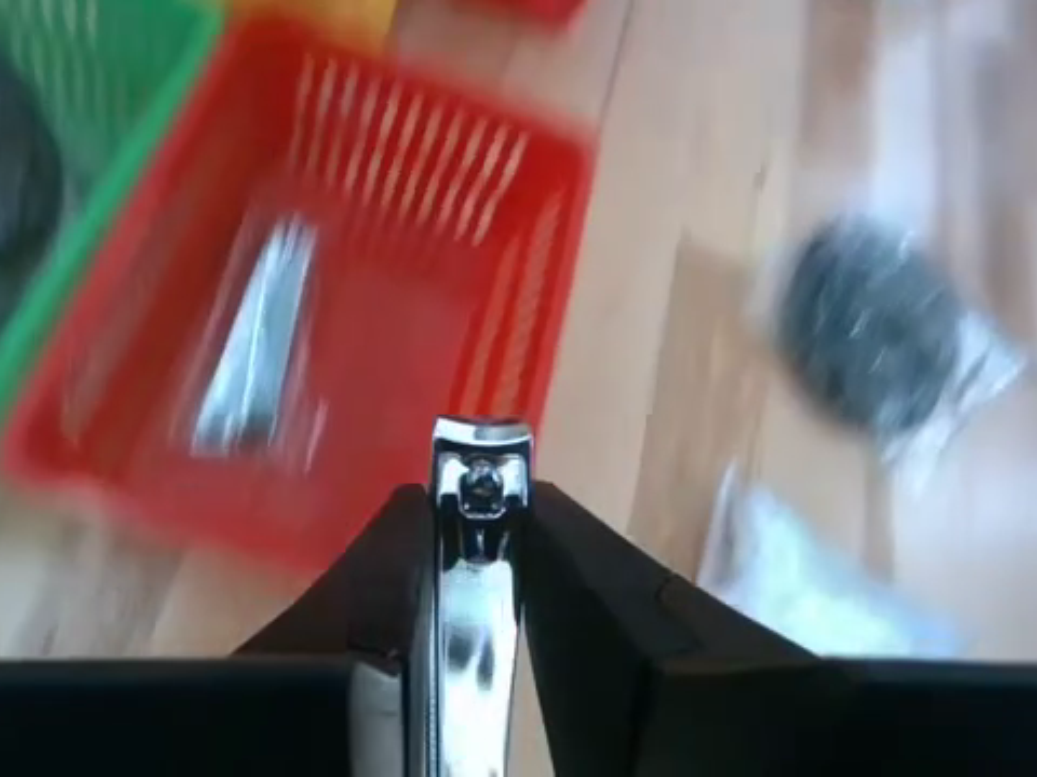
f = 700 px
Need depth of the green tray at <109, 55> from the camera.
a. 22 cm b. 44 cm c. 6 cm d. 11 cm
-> a
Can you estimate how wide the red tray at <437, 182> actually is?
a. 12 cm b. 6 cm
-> a
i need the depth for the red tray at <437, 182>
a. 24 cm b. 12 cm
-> a
